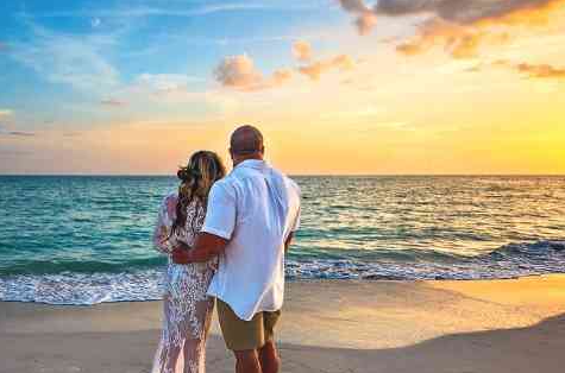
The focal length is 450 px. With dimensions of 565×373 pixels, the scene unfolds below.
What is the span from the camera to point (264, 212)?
134 inches

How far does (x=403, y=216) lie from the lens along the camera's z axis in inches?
1096

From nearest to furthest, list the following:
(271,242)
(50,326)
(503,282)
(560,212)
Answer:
1. (271,242)
2. (50,326)
3. (503,282)
4. (560,212)

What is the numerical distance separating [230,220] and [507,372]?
405cm

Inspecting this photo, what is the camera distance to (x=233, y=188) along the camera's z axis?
334cm

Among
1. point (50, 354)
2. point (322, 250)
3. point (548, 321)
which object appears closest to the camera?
point (50, 354)

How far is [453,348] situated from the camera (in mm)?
6257

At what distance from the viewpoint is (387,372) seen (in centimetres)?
525

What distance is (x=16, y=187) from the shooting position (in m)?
66.4

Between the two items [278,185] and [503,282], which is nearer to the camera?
[278,185]

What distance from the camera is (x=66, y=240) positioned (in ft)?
52.4

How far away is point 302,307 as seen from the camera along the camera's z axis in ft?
27.1

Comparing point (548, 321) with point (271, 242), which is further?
point (548, 321)

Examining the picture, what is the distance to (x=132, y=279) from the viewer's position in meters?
10.6

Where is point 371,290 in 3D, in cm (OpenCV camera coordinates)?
(180, 229, 1000)

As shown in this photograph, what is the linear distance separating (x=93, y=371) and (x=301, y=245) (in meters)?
12.2

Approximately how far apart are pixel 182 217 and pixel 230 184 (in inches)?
19.8

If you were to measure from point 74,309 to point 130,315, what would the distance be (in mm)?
1193

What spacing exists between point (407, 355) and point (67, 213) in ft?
83.7

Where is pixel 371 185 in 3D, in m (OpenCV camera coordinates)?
(14.60, 0.41, 83.22)

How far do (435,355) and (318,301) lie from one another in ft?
10.3

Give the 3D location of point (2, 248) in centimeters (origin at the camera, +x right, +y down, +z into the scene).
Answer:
(-957, 214, 1386)

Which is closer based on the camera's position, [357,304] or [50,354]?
[50,354]
